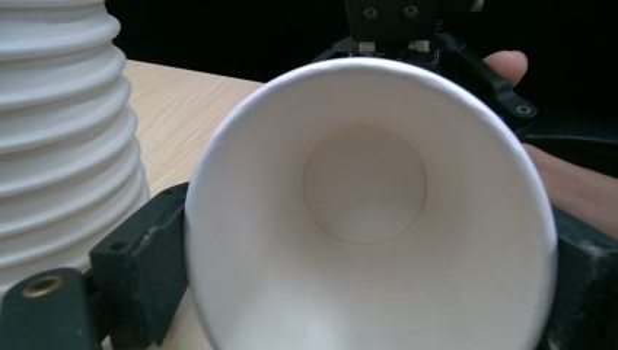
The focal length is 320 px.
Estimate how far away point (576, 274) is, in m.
0.060
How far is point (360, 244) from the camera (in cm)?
11.9
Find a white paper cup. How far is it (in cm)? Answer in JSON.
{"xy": [365, 219], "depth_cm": 11.7}
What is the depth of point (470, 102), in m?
0.061
